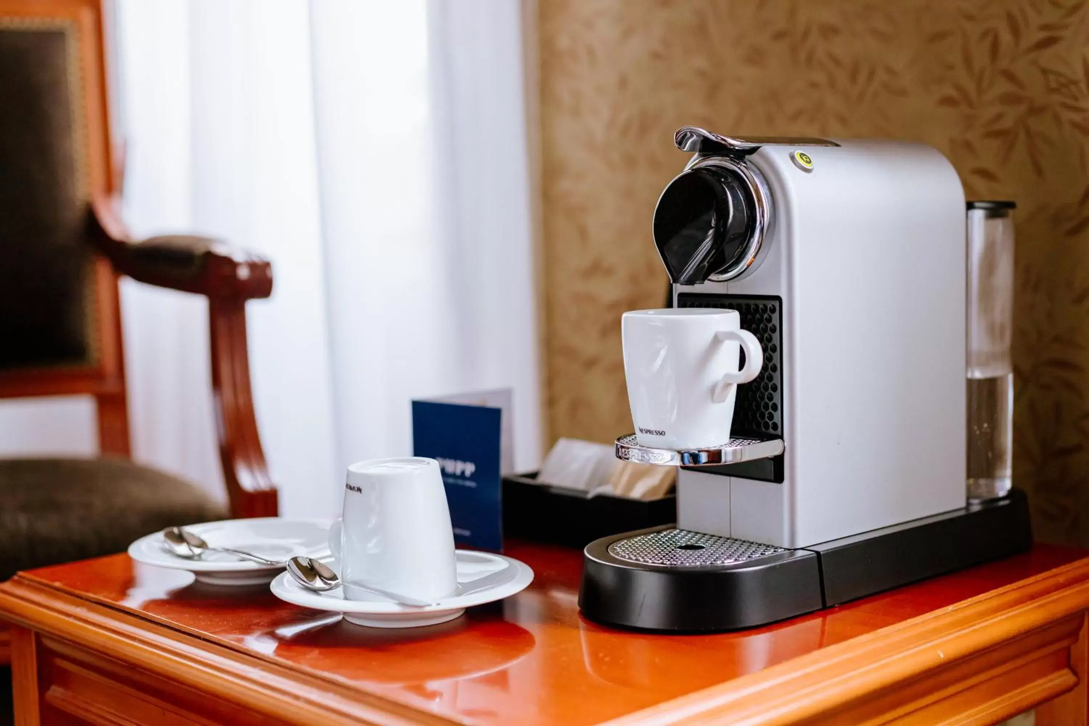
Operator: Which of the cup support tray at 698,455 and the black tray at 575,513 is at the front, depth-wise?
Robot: the cup support tray
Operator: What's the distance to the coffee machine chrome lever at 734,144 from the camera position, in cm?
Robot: ~106.6 cm
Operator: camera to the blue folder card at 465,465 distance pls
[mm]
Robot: ~1279 mm
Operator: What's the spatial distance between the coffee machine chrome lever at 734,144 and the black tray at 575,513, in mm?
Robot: ~334 mm
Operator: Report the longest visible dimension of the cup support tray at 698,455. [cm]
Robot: ~9.4 cm
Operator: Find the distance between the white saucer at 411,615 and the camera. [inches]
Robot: ~41.9 in
